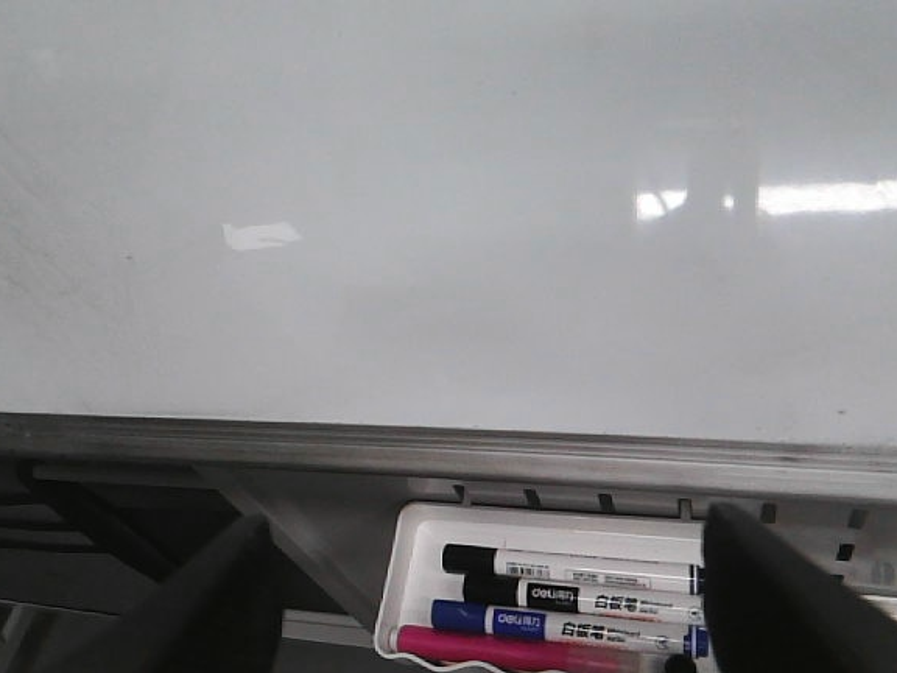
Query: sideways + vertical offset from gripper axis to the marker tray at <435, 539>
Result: Left: 27 mm, down: 187 mm.
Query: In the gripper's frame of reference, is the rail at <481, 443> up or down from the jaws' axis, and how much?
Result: Down: 61 mm.
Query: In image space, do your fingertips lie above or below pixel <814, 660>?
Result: Above.
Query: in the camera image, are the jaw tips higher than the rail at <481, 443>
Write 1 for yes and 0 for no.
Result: 0.
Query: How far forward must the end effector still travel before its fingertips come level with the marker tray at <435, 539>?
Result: 284 mm.
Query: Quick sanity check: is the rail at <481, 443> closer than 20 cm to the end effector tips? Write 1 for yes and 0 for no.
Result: 1
